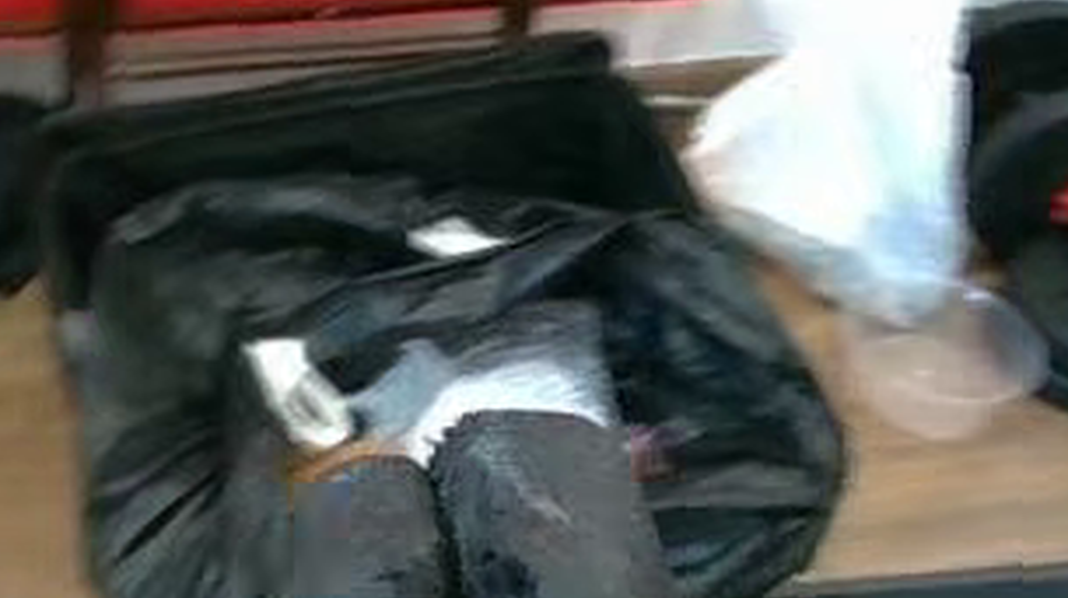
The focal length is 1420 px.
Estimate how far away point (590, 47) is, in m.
1.089
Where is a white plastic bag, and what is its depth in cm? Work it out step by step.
Position in the image: (828, 152)
Endpoints: (716, 101), (960, 122)
Span in the image = sqrt((960 - 716)**2 + (122 - 101)**2) = 245 px
Physical span ~ 21.4 cm
Distance = focal length * physical span / span in the image = 1420 * 21.4 / 245 = 124.0 cm
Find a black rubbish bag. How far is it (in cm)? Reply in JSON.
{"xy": [222, 267], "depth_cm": 104.1}
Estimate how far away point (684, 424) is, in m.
0.992
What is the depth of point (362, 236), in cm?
104.2
